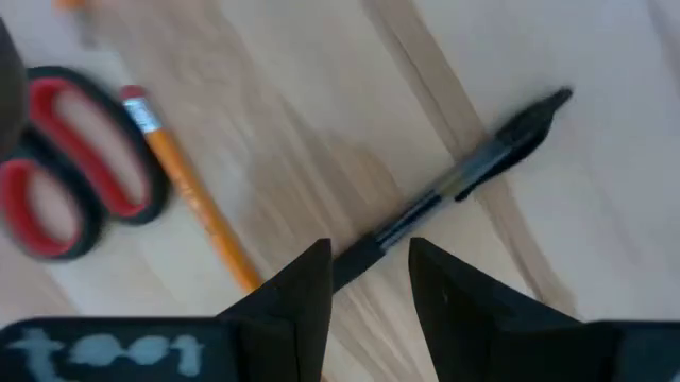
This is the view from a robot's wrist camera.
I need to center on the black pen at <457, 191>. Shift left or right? Right
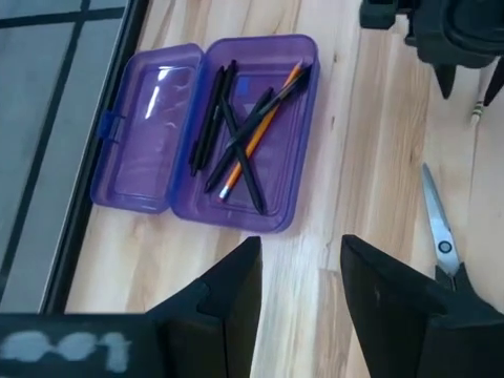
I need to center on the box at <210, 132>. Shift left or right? Left
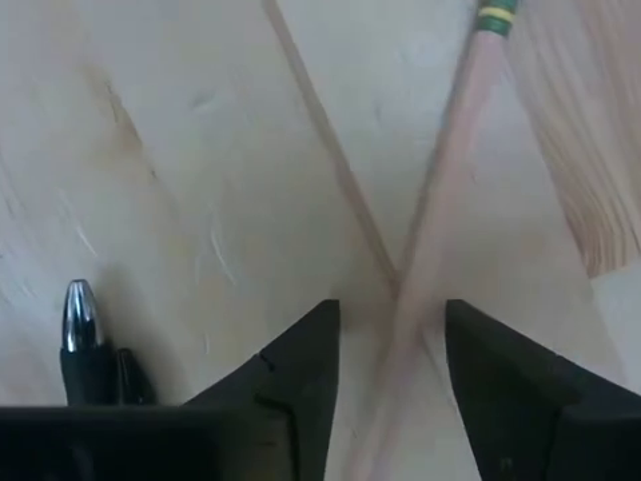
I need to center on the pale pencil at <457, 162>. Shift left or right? Right
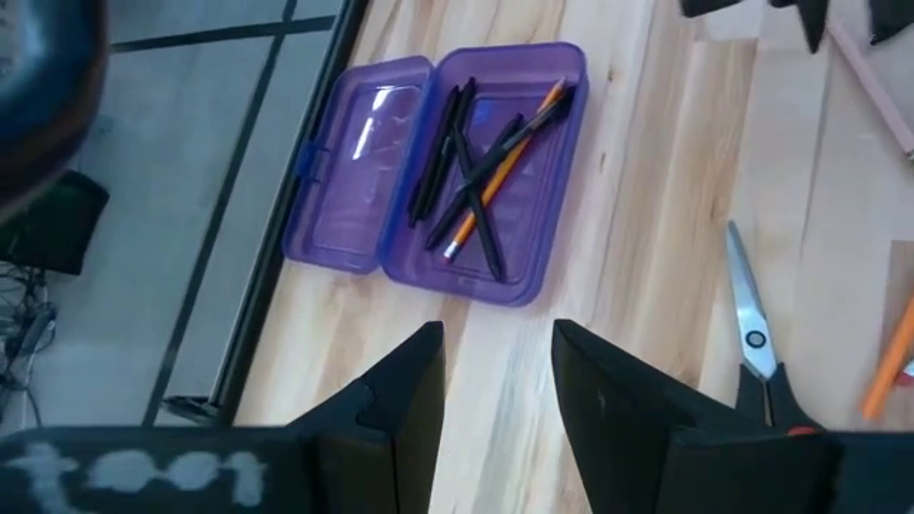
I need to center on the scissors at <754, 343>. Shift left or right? Right
